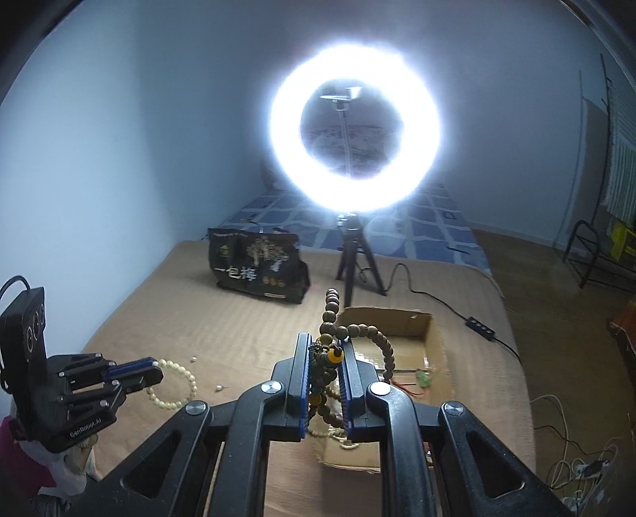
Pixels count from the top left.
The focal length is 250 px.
How far is the surface at (428,230) to the surface at (243,236) (m)? Answer in JSON. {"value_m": 0.645}
Depth estimate for the surface at (243,236), please. Report lengths in m. Answer in JSON. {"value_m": 0.495}
From the camera, how far is the surface at (169,261) (m)? Answer in JSON. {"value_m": 0.675}
What depth would a depth sensor at the camera report for the surface at (244,376) (m)? Answer in JSON. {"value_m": 0.377}
How far is the surface at (167,269) beyond the surface at (262,285) as seen from the camera (m)? Answer in JSON. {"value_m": 0.127}
Range to the surface at (428,230) (m)? Answer in JSON. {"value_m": 0.815}
What depth does the camera see the surface at (434,348) at (m)? Answer in JSON. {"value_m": 0.356}
